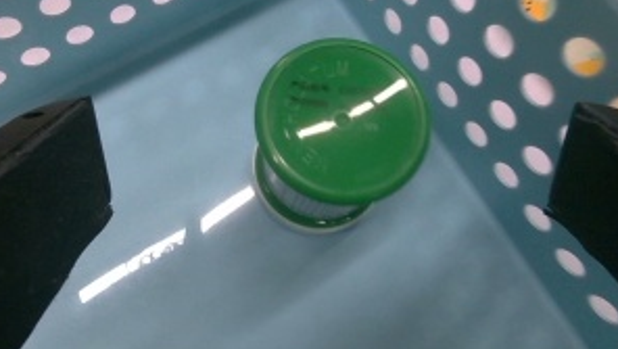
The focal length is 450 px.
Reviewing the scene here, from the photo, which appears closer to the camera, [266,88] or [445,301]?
[266,88]

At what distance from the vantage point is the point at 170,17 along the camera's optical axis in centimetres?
15.4

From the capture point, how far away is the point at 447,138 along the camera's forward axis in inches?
6.07

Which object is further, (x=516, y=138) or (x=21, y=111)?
(x=21, y=111)

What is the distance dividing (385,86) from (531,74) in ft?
0.118

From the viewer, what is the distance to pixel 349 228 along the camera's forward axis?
151 mm

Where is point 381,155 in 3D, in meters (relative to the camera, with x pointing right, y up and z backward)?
(0.016, 0.004, -0.100)

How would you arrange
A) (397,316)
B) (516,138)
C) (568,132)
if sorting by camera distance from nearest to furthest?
(568,132)
(516,138)
(397,316)

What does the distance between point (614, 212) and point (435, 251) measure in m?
0.080

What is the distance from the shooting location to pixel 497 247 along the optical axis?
0.152 metres

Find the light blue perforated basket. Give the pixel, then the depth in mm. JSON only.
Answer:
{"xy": [483, 115], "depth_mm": 132}

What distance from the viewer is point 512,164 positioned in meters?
0.131

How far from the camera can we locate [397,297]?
14.7cm

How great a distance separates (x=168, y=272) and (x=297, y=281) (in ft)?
0.135

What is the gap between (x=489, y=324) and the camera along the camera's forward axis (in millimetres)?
147

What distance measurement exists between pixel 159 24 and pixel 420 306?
12.9cm

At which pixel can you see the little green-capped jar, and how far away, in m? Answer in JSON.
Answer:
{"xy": [337, 143], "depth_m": 0.100}

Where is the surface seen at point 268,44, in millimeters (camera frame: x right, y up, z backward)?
(-15, 48, -164)

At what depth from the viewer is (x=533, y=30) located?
0.101 meters
